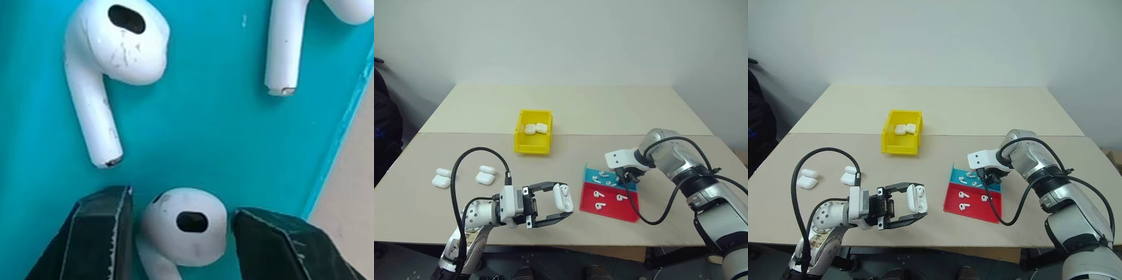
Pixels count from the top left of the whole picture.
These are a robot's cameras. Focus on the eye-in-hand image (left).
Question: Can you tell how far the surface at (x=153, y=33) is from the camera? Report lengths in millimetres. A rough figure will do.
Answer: about 89 millimeters

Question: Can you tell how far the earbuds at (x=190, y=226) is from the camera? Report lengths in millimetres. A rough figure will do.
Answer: about 96 millimeters

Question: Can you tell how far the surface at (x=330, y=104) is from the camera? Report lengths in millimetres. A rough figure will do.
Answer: about 106 millimeters

